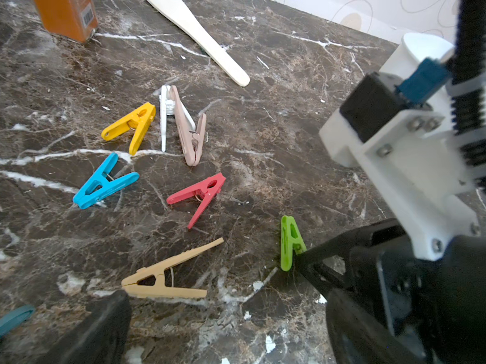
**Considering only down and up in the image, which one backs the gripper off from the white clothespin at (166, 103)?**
Down.

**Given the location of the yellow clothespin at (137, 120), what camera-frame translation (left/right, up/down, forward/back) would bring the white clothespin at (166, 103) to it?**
0.023 metres left; 0.021 metres down; 0.016 metres back.

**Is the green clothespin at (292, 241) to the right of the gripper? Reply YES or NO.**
YES.

